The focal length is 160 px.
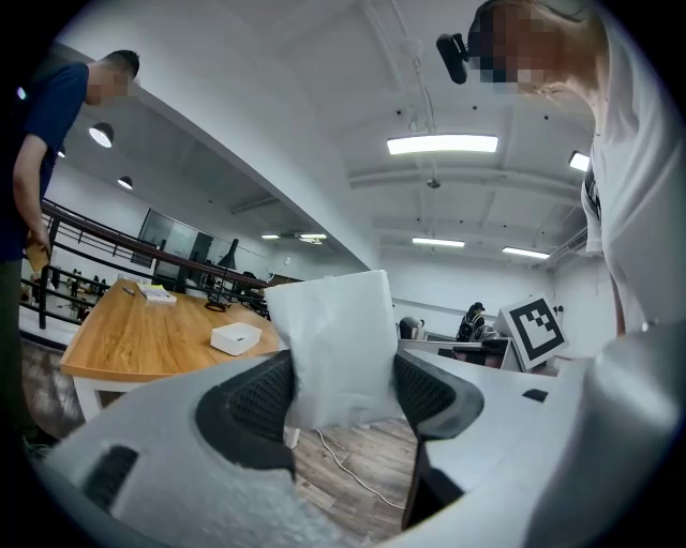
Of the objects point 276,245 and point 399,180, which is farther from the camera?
point 276,245

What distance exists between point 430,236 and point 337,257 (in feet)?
11.38

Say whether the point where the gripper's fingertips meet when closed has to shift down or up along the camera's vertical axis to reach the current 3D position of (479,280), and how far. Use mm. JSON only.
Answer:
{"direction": "down", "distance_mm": 163}

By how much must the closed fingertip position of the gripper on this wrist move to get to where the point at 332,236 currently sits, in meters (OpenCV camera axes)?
(-0.181, -0.759, 2.869)

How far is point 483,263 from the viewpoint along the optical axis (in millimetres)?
3930

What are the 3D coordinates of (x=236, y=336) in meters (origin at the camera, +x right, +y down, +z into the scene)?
(-0.440, 0.264, 0.582)

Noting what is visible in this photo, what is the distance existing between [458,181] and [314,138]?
248.6 cm

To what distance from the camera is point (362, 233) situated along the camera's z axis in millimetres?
4134

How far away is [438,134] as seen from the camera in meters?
1.22

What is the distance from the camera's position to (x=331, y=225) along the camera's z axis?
114.69 inches

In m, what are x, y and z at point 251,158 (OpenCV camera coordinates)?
(-0.990, -1.257, 1.417)

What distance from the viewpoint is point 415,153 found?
215.6 centimetres

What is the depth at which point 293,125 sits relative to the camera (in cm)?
174.2

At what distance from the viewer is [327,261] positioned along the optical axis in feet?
21.06

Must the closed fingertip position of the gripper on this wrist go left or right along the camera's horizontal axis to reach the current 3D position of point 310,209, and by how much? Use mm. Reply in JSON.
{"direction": "left", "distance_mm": 495}

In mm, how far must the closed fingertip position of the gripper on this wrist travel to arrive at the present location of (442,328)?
5118

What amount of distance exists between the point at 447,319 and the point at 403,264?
2.14 metres

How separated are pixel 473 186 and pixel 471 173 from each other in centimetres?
37.2

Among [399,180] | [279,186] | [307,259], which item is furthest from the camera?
[307,259]

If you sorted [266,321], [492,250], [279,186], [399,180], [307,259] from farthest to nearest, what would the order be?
[307,259] > [492,250] > [399,180] > [279,186] > [266,321]

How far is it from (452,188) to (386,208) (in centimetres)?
162.7

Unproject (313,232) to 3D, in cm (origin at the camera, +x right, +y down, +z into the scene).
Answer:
(-97.3, -139.8, 539.1)

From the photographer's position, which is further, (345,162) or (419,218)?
(419,218)

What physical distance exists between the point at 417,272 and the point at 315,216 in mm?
3703

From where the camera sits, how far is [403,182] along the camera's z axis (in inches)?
108.98

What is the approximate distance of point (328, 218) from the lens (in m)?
2.81

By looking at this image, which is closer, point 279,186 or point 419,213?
point 279,186
